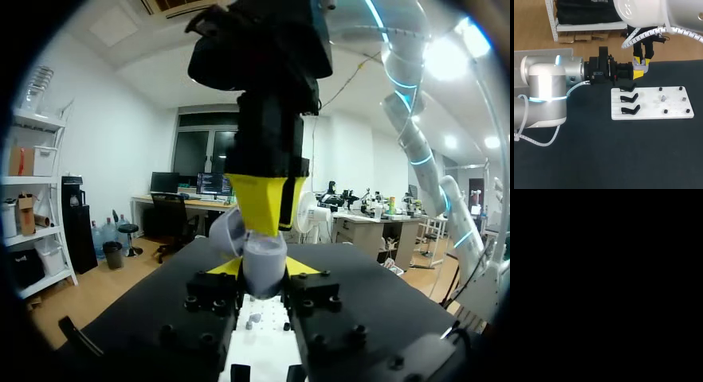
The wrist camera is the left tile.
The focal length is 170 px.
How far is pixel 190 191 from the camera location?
275.1cm

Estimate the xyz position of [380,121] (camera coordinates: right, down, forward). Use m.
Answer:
(2.324, -1.430, 2.473)

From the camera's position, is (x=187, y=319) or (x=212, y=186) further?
(x=212, y=186)

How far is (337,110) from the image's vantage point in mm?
2511

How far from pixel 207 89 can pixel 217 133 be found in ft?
2.97

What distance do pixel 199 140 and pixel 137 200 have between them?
159.3 centimetres

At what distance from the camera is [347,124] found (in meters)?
2.52

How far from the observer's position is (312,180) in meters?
2.72

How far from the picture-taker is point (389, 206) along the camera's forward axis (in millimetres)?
1417

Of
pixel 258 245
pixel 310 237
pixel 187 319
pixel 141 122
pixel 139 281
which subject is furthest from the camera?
pixel 141 122

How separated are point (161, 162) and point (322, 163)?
296.8 cm

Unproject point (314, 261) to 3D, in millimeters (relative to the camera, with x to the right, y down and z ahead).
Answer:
(168, 217, 488)

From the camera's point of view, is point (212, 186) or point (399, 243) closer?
point (399, 243)

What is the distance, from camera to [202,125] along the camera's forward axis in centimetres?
293.4

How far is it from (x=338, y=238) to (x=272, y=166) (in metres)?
1.86

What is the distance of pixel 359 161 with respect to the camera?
251.2 cm

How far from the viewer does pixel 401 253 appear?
1.29 m

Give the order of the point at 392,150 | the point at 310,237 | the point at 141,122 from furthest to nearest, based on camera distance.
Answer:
1. the point at 392,150
2. the point at 141,122
3. the point at 310,237

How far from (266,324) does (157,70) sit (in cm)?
269.2

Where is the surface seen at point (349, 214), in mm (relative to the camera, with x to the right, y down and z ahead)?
(890, 212, 1548)

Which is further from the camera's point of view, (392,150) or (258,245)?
(392,150)

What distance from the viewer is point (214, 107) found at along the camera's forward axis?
278.8 centimetres

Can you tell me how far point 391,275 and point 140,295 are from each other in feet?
2.08
